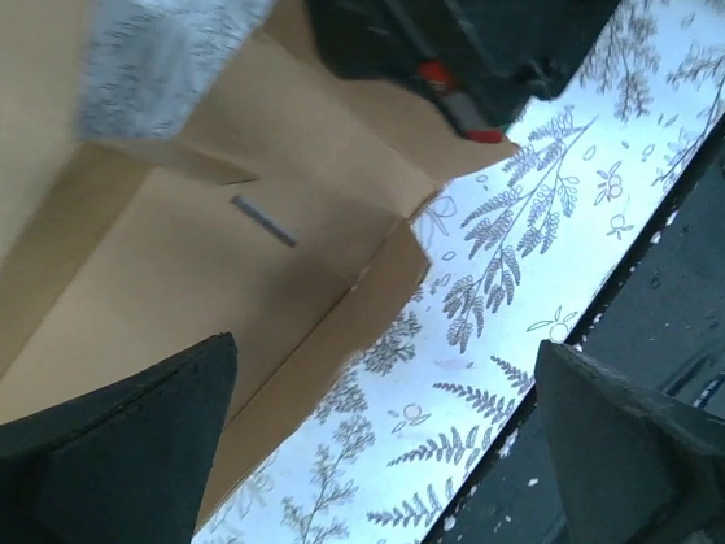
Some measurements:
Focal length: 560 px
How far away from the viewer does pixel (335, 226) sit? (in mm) Its depth is about 232 mm.
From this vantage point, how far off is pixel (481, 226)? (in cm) The camera is 23.2 cm from pixel (481, 226).
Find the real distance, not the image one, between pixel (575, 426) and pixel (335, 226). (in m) Around 0.140 m, point to point.
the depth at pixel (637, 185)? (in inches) Maybe 8.8 in.
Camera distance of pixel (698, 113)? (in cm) 21.7 cm, roughly.
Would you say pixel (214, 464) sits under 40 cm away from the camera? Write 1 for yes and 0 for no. 1
